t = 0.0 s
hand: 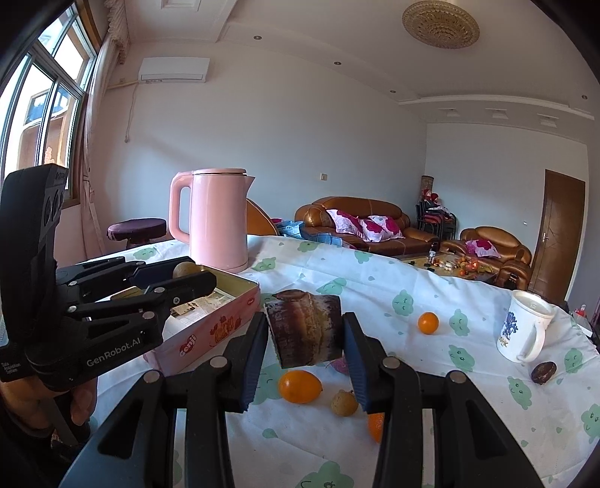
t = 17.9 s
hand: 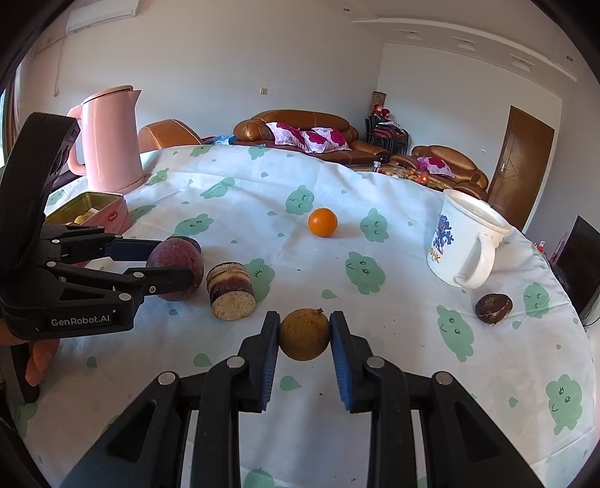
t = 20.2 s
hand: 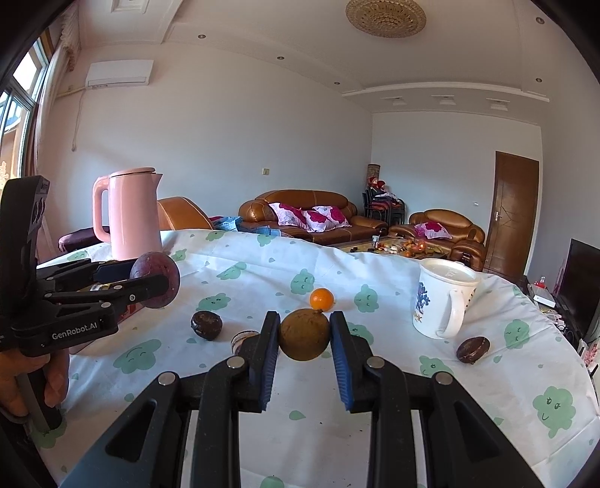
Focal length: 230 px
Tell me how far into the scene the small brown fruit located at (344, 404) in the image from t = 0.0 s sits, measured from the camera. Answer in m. roughly 0.179 m
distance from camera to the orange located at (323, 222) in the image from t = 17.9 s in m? roughly 0.276 m
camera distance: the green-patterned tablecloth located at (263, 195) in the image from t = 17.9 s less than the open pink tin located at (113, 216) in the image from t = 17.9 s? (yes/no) no
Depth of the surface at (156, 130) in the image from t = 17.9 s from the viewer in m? roughly 1.078 m
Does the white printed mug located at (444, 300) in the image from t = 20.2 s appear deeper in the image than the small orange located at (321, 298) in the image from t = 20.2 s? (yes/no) no
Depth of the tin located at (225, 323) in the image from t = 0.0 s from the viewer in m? roughly 0.281 m
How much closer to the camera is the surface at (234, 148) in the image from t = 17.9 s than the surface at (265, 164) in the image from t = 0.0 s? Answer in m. 2.174 m
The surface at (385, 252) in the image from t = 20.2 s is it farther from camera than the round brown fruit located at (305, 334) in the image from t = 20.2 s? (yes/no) yes
